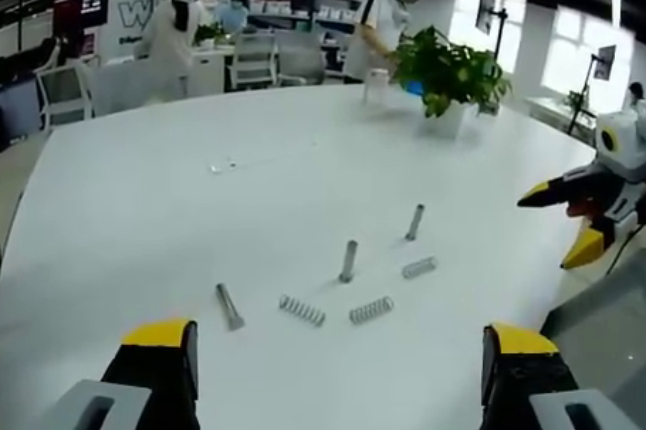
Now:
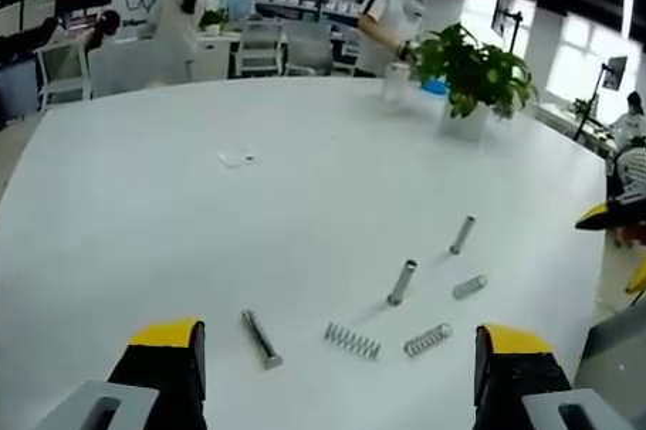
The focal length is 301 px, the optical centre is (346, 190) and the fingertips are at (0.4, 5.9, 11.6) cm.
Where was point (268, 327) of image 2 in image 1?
[236, 297]
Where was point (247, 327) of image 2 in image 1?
[220, 298]
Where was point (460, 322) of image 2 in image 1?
[405, 298]
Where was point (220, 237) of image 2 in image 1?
[205, 230]
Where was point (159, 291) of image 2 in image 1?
[153, 275]
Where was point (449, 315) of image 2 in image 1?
[395, 291]
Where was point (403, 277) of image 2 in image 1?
[348, 256]
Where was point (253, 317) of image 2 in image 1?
[225, 289]
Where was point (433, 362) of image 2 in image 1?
[377, 329]
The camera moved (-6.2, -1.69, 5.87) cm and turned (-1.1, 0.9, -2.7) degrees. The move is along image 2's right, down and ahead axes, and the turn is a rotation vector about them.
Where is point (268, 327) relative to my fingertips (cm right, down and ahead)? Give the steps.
In image 1: (236, 297)
Lens distortion: too large to triangulate
Depth ≈ 25.0 cm
Right of the camera ≈ -7.1 cm
Down from the camera ≈ 12.6 cm
From the fingertips = (right, down, depth) − fingertips = (-7.1, 12.6, 25.0) − (0.4, 5.9, 11.6) = (-7.5, 6.7, 13.4) cm
Between the fingers? no
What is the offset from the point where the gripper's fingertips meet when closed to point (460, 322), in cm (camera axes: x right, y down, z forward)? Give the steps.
In image 1: (405, 298)
Lens distortion: too large to triangulate
Depth ≈ 28.8 cm
Right of the camera ≈ 12.5 cm
Down from the camera ≈ 14.4 cm
From the fingertips = (right, down, depth) − fingertips = (12.5, 14.4, 28.8) − (0.4, 5.9, 11.6) = (12.1, 8.5, 17.2) cm
Between the fingers? no
